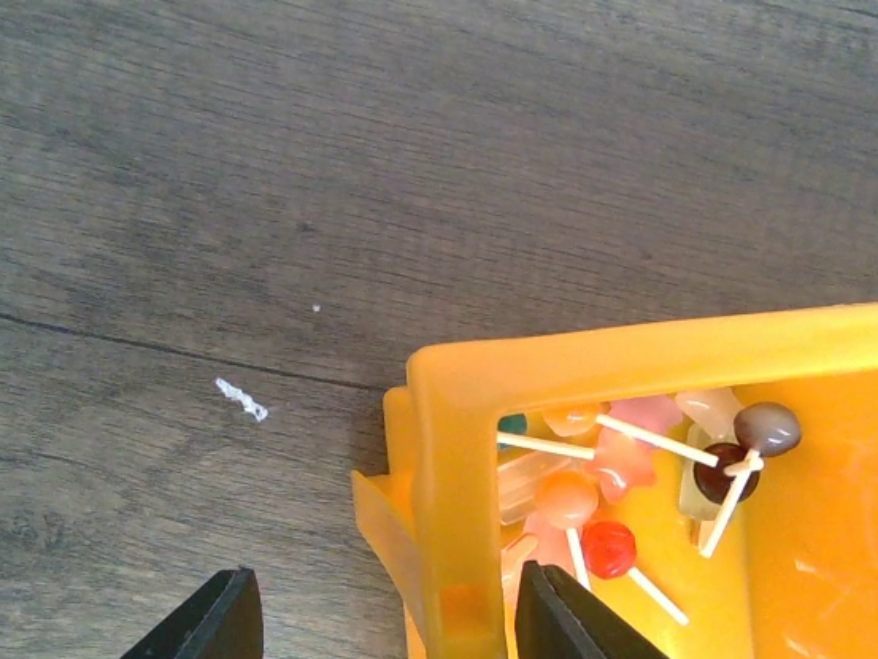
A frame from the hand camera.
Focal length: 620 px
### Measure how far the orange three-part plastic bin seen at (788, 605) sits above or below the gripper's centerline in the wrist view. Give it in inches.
down by 2.0 inches

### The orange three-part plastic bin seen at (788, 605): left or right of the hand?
right

